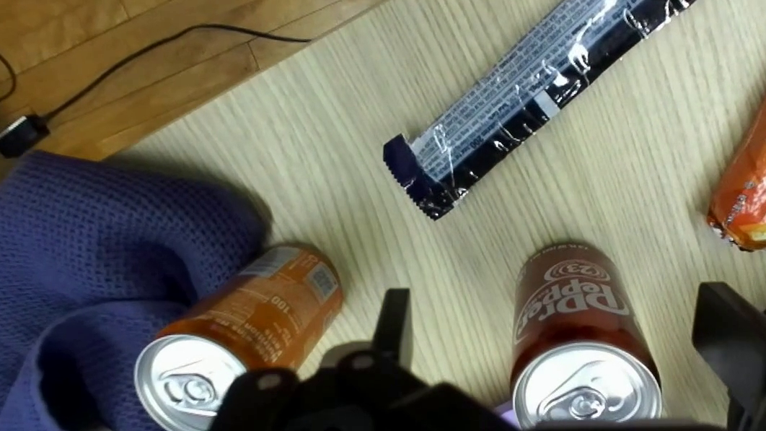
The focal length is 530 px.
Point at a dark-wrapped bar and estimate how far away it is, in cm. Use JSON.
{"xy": [522, 102], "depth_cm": 24.1}
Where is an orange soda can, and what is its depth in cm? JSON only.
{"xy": [270, 311], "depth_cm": 23.8}
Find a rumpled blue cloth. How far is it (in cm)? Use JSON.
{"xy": [97, 231], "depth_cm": 26.5}
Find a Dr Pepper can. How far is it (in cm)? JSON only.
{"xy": [579, 317], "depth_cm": 19.4}
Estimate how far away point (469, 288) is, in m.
0.297
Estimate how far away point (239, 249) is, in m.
0.288
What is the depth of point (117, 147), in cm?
106.3
